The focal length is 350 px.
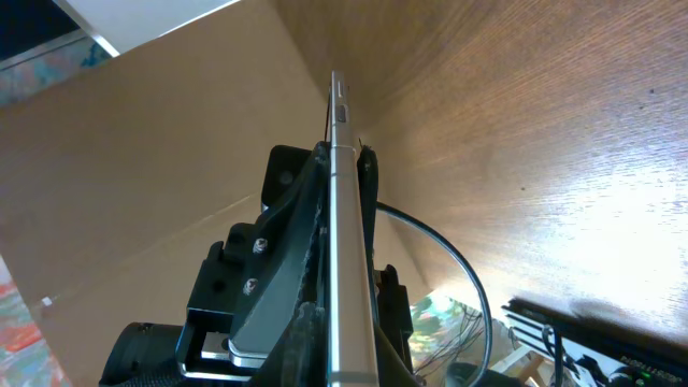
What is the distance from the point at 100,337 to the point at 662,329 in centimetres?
91.1

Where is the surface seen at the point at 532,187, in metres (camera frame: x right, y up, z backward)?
(0.185, 0.005, -0.335)

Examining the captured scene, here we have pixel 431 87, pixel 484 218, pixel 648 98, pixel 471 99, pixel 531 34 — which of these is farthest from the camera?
pixel 484 218

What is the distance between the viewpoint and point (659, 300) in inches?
10.63

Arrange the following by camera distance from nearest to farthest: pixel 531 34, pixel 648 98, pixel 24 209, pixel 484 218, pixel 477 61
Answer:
pixel 648 98 → pixel 531 34 → pixel 477 61 → pixel 484 218 → pixel 24 209

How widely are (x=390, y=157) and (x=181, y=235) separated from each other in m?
0.485

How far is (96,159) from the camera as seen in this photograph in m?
0.749

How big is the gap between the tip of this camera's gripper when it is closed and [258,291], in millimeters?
42

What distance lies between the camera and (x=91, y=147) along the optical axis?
0.749 metres

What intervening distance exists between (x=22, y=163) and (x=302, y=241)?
0.910 metres

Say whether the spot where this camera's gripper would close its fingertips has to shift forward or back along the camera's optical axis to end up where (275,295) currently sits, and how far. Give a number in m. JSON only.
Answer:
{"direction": "forward", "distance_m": 0.026}

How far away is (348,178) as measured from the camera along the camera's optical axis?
0.338ft

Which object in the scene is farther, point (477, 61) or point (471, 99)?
point (471, 99)

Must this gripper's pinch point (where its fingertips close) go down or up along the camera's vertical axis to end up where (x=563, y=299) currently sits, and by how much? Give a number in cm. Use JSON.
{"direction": "down", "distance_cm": 8.1}

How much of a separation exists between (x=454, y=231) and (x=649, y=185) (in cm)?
32.1

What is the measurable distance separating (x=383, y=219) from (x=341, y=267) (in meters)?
0.757

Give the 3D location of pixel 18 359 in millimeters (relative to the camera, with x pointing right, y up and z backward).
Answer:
(-1031, -534, -1110)

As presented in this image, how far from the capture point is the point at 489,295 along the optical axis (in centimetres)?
54.0

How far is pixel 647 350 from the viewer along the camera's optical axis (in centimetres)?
30.3

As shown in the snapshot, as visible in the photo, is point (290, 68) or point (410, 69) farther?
point (290, 68)

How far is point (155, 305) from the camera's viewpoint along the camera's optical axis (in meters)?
0.746

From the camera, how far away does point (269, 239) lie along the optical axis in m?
0.155

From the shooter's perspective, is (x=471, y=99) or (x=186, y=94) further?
(x=186, y=94)

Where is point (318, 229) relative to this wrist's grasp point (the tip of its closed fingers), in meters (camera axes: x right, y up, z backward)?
(-0.007, 0.023, -0.020)

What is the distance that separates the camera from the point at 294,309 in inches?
4.73

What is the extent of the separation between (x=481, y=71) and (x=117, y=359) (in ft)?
1.151

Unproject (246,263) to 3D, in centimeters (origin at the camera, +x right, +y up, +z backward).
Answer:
(-4.1, -3.1, -15.1)
